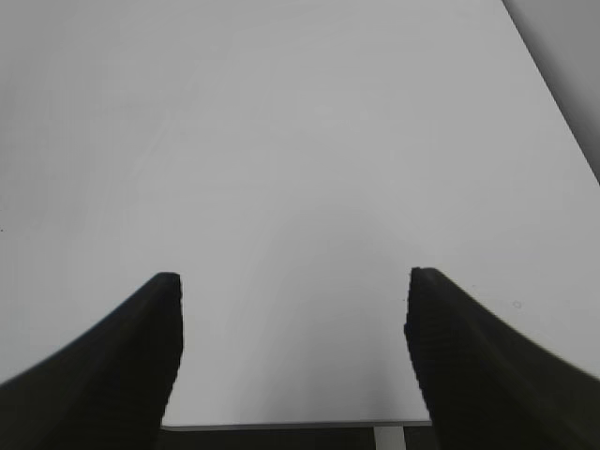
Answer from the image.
1. Distance of point x=110, y=415 relative to point x=555, y=59 in centimetres?
62.8
2. Point x=153, y=366 and point x=14, y=403: distance in centimetres?
3.4
3. Tell me the distance from the viewpoint to point x=555, y=59. (Unit: centimetres)
56.1
4. Distance, point x=552, y=56 to point x=499, y=386 in centimetres?
60.4
5. Assess if point x=115, y=223 is at a larger distance from the camera than point x=499, y=386. Reply YES or NO.
YES
6. Depth reading at point x=14, y=403 in centimetres?
6.6
